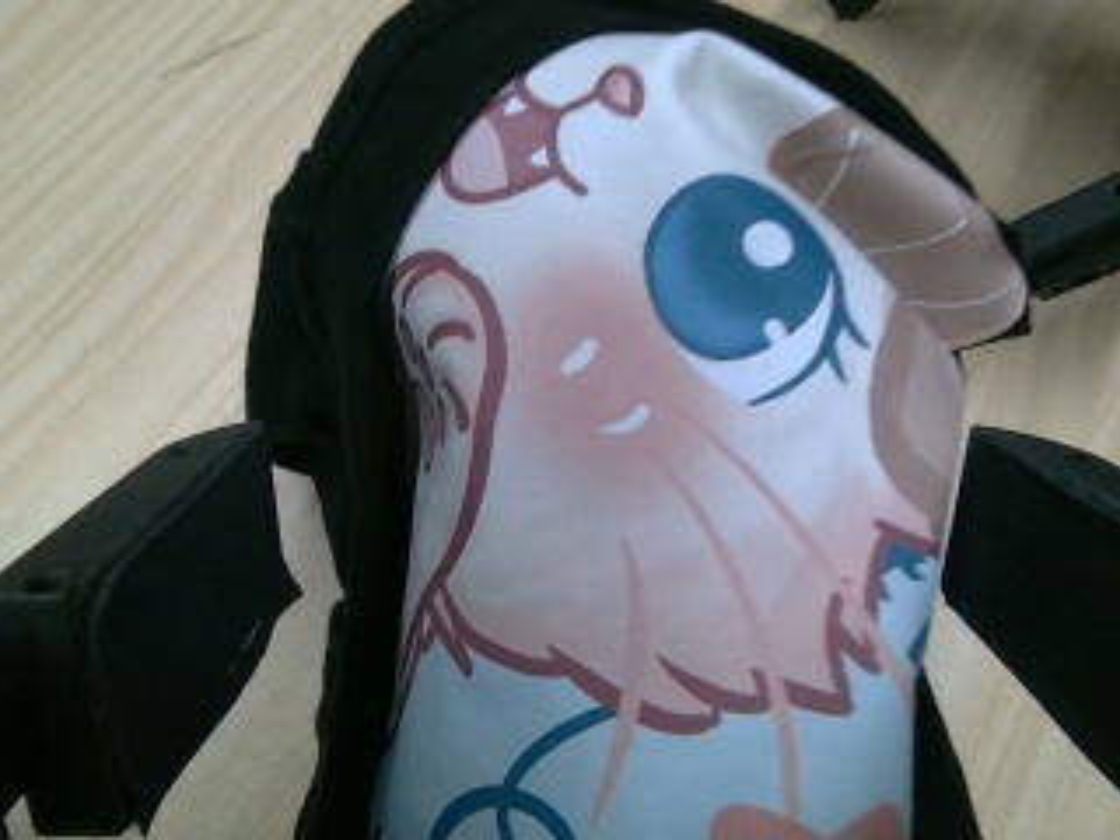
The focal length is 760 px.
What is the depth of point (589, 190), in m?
0.080
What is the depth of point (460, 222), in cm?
8.4
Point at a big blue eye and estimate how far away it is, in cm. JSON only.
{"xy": [740, 260], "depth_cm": 7.9}
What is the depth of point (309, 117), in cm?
20.1
